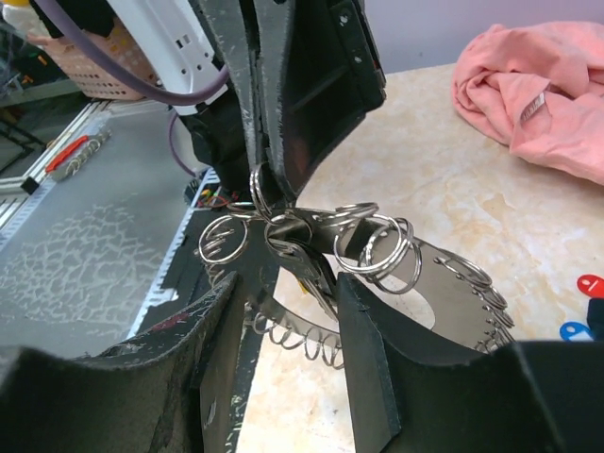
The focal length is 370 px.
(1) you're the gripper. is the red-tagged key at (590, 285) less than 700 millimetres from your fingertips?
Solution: yes
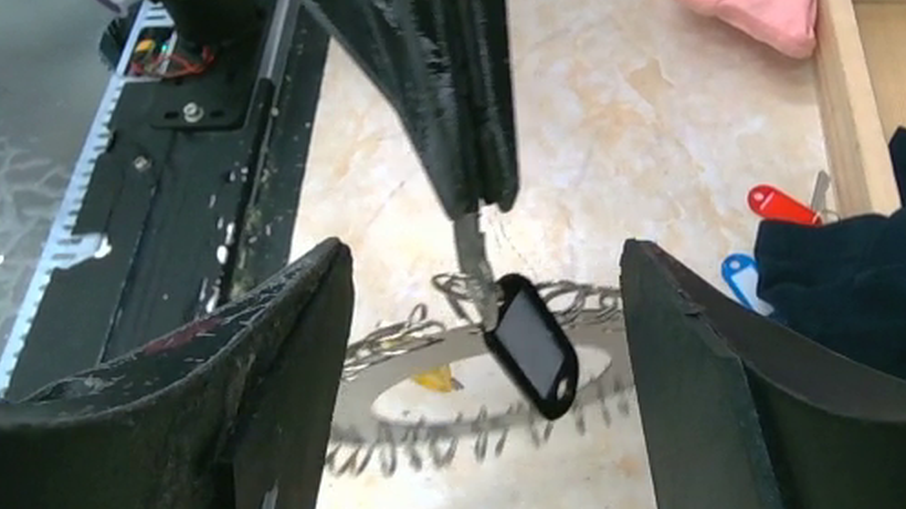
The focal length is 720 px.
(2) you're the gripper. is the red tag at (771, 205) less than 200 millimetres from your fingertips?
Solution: no
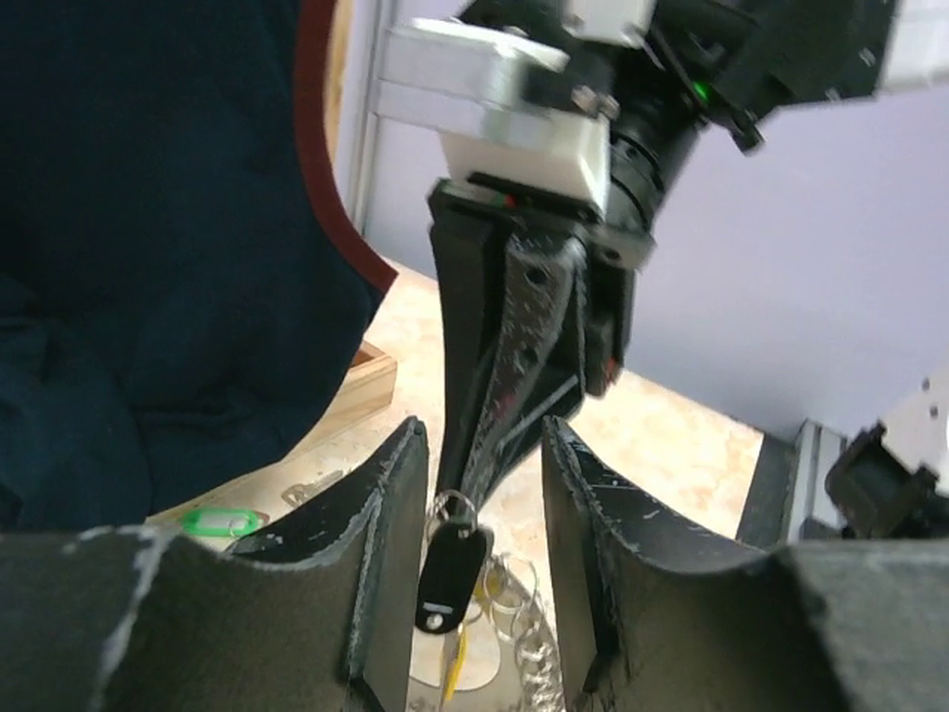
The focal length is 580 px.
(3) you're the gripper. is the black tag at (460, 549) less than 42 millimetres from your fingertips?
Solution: no
